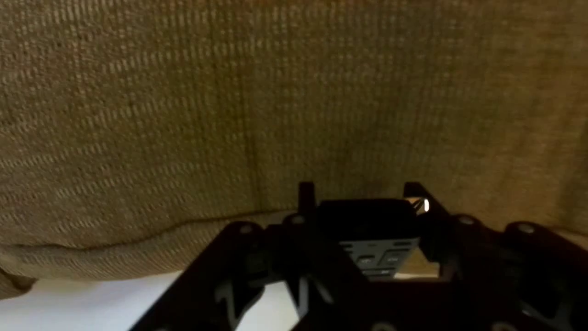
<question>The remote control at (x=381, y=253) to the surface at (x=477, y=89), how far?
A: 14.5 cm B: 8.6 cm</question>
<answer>B: 8.6 cm</answer>
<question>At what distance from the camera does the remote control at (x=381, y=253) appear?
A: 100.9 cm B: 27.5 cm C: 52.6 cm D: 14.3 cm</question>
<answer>D: 14.3 cm</answer>
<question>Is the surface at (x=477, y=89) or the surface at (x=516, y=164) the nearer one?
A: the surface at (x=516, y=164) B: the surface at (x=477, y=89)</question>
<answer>B: the surface at (x=477, y=89)</answer>
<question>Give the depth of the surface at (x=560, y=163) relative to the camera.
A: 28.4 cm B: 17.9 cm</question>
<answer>B: 17.9 cm</answer>
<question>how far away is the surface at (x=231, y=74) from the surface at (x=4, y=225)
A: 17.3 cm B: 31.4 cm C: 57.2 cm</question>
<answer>A: 17.3 cm</answer>
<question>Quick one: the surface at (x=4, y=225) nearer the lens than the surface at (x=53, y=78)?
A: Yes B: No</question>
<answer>B: No</answer>
